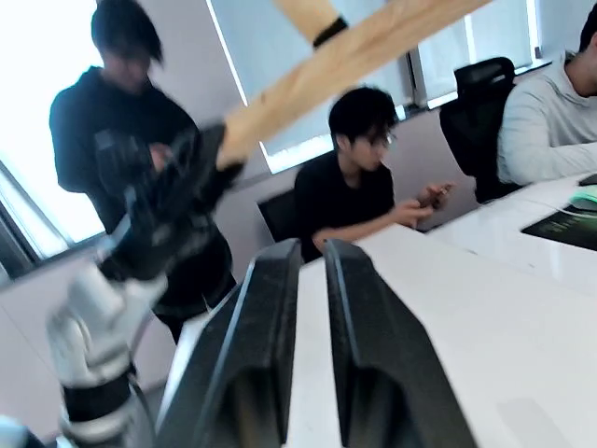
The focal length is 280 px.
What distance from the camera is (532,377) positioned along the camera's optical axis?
331mm

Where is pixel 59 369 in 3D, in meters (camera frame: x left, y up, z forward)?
(0.229, -0.124, 0.263)

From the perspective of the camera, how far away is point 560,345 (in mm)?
353

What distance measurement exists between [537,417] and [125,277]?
1.421 feet

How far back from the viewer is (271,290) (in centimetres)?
6.6

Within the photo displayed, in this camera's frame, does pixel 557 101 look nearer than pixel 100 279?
No

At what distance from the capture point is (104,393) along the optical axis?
0.27m

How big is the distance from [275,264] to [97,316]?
0.856 feet

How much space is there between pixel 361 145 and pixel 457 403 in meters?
0.93

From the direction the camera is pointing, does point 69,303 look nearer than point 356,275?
No

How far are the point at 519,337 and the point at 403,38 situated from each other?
1.334 feet

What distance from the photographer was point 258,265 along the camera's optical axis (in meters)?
0.07

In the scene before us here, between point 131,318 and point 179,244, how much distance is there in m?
0.09

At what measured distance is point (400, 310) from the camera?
63 millimetres

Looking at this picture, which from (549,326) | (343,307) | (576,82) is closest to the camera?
(343,307)

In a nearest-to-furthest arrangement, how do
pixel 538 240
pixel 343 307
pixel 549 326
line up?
1. pixel 343 307
2. pixel 549 326
3. pixel 538 240

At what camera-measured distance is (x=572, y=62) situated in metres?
0.86

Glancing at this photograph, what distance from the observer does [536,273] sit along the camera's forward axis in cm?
49.0

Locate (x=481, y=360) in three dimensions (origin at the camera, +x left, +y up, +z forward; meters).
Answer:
(-0.234, -0.164, 0.375)

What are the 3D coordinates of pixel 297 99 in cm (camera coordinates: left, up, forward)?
(0.5, 9.6, 19.8)

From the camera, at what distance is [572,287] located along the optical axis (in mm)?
433

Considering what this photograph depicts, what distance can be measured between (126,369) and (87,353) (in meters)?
0.04
